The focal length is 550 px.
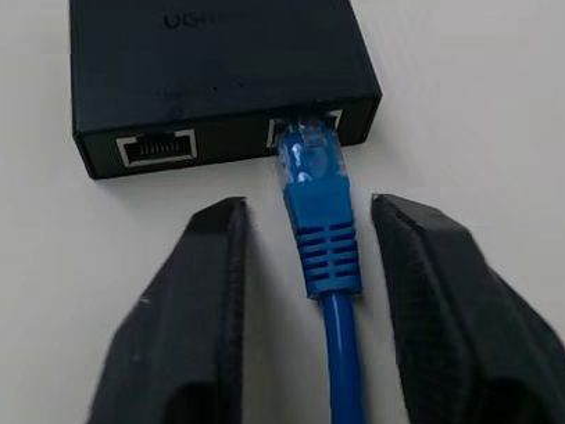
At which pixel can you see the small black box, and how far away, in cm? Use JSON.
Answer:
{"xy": [214, 42], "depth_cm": 10.5}

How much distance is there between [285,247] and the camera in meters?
0.111

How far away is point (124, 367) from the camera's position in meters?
0.063

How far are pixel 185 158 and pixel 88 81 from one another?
0.024 m

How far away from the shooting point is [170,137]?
0.335 feet

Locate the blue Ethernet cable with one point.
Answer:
[322,222]

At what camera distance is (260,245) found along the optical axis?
0.363 ft

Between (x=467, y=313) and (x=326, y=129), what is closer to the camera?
(x=467, y=313)

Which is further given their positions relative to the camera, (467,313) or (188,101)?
(188,101)

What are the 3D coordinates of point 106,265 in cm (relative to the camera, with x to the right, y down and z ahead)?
(-3.4, 1.0, 10.6)

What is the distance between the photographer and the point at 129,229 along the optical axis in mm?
109

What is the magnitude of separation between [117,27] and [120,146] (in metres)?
0.024

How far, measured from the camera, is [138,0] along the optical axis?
0.350 ft

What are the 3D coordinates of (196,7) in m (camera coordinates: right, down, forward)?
(-0.017, -0.042, 0.108)

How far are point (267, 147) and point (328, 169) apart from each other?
0.050 feet

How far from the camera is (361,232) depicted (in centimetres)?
11.4

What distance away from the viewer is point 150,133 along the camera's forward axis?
0.325 feet

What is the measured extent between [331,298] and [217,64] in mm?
49
